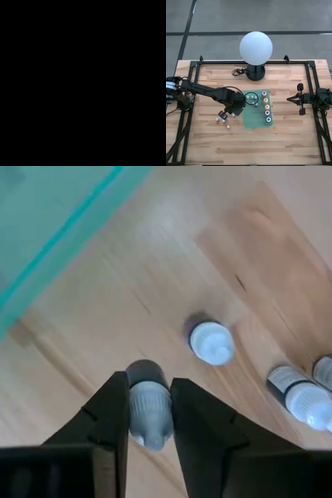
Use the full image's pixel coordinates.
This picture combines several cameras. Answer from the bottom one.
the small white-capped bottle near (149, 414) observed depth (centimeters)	8.7
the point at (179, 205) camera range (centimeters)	15.2
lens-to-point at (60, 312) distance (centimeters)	15.9
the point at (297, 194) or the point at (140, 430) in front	point at (140, 430)
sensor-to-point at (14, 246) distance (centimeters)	15.0
